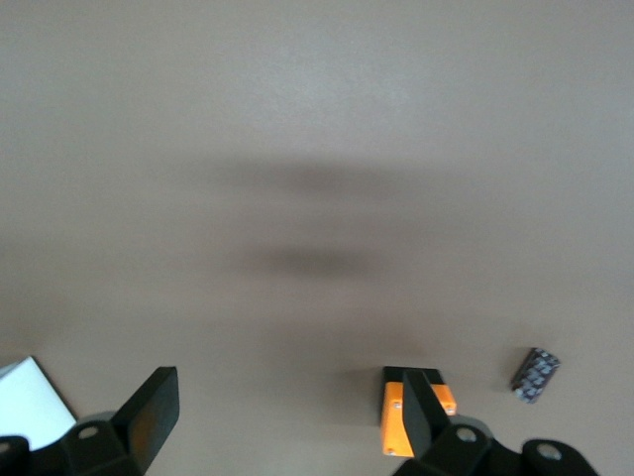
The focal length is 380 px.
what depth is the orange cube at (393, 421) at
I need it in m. About 0.433 m.
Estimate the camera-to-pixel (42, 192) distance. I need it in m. About 0.426 m.
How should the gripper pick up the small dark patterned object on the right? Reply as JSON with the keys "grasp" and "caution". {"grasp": "Open the fingers, line them up with its two long sides, and close gently around the middle.", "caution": "It may roll or slip, so approach slowly and avoid pushing it."}
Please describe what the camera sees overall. The view shows a plain, greyish-beige surface with soft shadows across it, mostly empty. Two black gripper fingers reach in from the bottom edge. Near them are an orange and black block, a small dark patterned piece, and part of a white object at the lower left.
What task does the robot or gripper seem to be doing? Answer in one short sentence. It seems to be getting ready to pick up one of the small objects, though nothing is clearly held yet.
